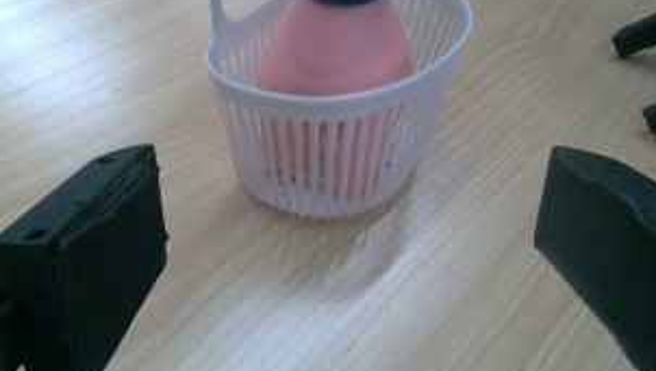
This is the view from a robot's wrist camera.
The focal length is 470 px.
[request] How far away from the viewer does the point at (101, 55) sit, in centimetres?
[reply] 34.9
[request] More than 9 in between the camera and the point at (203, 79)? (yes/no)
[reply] Yes.
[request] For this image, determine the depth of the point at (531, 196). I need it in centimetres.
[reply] 28.8
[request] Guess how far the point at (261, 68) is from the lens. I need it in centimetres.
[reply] 23.9
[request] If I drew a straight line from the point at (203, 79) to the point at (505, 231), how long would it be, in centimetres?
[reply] 22.8
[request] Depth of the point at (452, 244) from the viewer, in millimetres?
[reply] 264
